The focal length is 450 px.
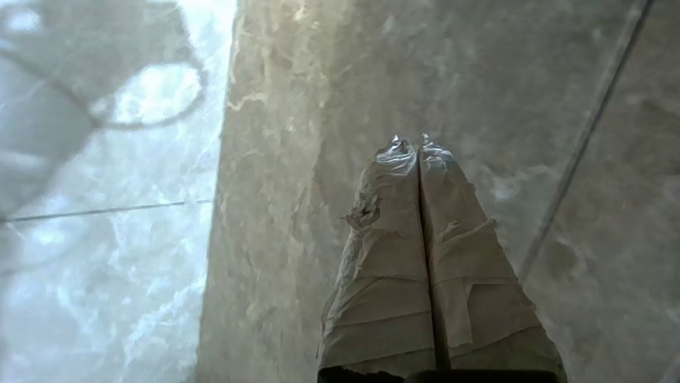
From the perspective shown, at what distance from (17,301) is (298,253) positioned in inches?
13.65

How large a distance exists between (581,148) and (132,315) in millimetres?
622

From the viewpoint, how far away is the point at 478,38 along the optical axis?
0.25 meters

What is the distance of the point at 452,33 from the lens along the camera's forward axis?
0.887 feet

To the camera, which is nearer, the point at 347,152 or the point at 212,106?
the point at 347,152

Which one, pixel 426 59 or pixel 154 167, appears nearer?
pixel 426 59

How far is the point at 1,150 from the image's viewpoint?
46.9 cm

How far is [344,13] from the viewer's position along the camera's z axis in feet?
1.19

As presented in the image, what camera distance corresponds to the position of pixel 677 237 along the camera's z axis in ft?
0.60

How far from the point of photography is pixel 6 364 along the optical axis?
1.903 feet

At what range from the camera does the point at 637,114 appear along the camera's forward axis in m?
0.19

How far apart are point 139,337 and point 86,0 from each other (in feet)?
1.49

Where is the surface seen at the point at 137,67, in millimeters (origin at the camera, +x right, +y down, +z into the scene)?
(-217, -134, 498)

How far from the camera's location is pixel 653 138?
18.6 cm

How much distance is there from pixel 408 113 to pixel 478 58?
0.07 meters

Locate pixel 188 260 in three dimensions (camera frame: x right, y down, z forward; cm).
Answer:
(-21.1, 9.6, 65.1)

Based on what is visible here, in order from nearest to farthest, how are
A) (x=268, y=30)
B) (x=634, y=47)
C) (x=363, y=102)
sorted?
(x=634, y=47) → (x=363, y=102) → (x=268, y=30)

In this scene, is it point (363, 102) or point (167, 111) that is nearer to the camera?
point (363, 102)

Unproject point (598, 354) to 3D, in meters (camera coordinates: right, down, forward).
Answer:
(0.130, 0.083, 0.218)

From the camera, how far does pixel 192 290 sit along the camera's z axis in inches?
26.81

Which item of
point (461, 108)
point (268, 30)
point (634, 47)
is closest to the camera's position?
point (634, 47)

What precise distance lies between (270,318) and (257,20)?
0.33 m

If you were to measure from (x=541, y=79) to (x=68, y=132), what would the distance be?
0.47 metres
